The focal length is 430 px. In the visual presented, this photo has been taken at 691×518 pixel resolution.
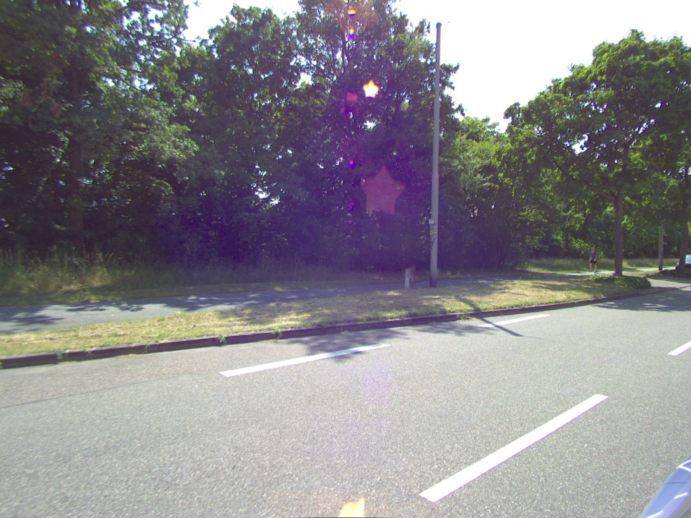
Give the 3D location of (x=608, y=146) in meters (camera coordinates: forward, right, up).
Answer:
(19.22, 11.88, 4.89)

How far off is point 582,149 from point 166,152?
844 inches

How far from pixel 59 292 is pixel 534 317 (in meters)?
12.5

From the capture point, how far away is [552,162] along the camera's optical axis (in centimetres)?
2085

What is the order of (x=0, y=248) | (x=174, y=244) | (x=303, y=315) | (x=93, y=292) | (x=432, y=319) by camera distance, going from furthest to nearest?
(x=174, y=244) → (x=0, y=248) → (x=93, y=292) → (x=432, y=319) → (x=303, y=315)

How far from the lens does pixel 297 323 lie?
27.4 feet

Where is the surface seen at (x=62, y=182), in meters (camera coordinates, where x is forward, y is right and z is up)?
(17.30, -11.38, 2.97)

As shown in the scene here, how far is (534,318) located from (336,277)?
30.4ft

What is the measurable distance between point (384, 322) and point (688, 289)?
18264 mm

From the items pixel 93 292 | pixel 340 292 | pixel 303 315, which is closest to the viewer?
pixel 303 315

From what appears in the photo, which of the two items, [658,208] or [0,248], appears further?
[658,208]

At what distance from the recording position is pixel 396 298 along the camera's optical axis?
1228cm

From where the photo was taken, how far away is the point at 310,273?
18.1 meters

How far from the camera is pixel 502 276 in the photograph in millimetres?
23092

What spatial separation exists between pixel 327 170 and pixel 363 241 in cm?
401

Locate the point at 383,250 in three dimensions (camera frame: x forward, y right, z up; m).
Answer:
(22.06, 1.98, 0.44)

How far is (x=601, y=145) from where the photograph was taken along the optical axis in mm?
19180

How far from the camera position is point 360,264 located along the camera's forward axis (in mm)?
22447

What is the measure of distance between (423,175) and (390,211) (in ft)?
8.17

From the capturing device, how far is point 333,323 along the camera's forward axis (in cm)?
867

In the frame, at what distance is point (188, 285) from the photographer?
13917 millimetres

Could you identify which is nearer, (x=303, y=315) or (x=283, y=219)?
(x=303, y=315)

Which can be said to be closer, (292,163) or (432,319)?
(432,319)
